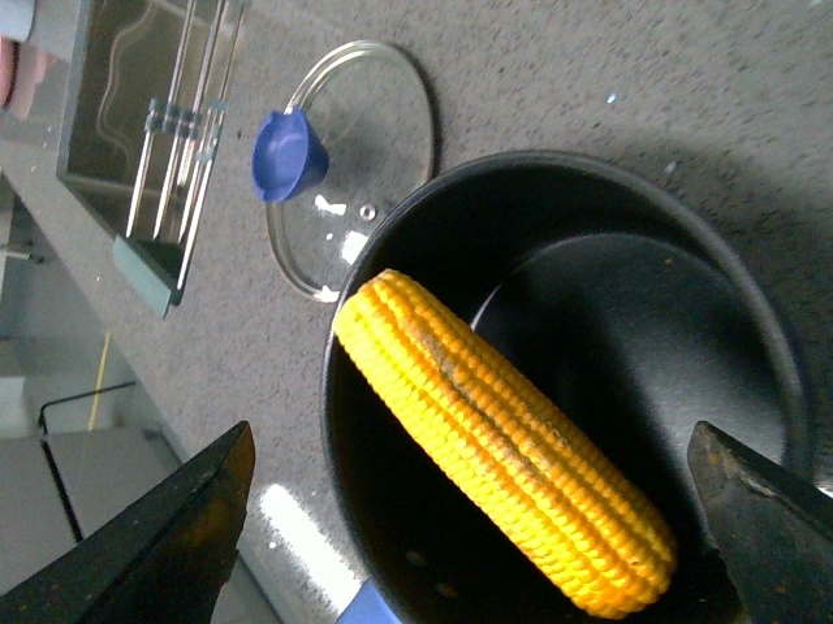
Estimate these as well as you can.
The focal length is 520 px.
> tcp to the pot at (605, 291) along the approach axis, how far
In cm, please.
Something like 12.0 cm.
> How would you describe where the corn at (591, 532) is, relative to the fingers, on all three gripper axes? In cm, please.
I'd say 5.0 cm right, 7.7 cm down and 3.7 cm forward.
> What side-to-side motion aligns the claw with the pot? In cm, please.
7.2 cm right, approximately.
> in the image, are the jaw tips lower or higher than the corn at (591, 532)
In the image, the jaw tips appear higher than the corn at (591, 532).
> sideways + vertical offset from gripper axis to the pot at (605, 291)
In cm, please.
The in-plane displacement from the gripper axis to the pot at (605, 291) amounts to 7.2 cm right and 3.0 cm down.
